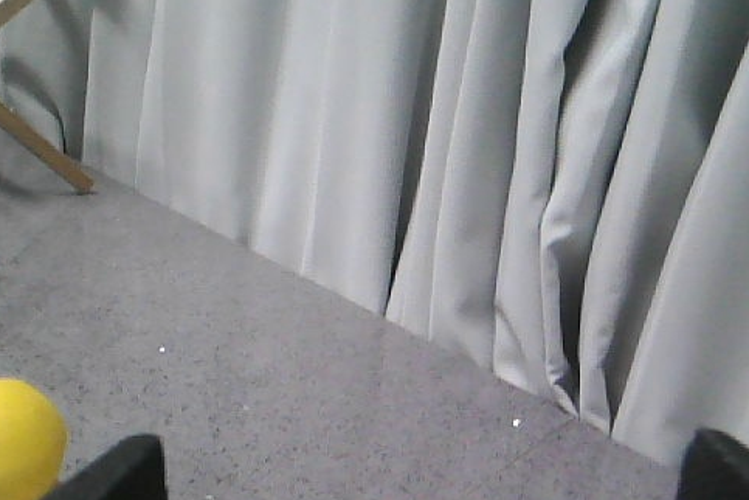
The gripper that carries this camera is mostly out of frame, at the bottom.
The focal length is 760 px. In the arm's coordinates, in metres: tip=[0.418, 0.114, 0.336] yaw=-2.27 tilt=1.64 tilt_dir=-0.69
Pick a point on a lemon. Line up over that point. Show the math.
Lemon: pixel (0, 434)
Going straight down, the gripper lands: below the image
Error right in the image ≈ -0.163 m
Error up in the image ≈ 0.187 m
Image right, in the arm's axes = (cos(yaw), sin(yaw)) = (cos(-2.27), sin(-2.27)) = (-0.644, -0.765)
Image up, in the arm's axes = (-sin(yaw), cos(yaw)) = (0.765, -0.644)
Move = error right × image right + error up × image up = -0.163 × (-0.644, -0.765) + 0.187 × (0.765, -0.644) = (0.248, 0.004) m
New position = tip + move = (0.418, 0.114) + (0.248, 0.004) = (0.666, 0.118) m
Length of the move = √(0.248² + 0.004²) = 0.248 m
Lined up already (within 0.02 m)? 0.248 ≥ 0.02, so no
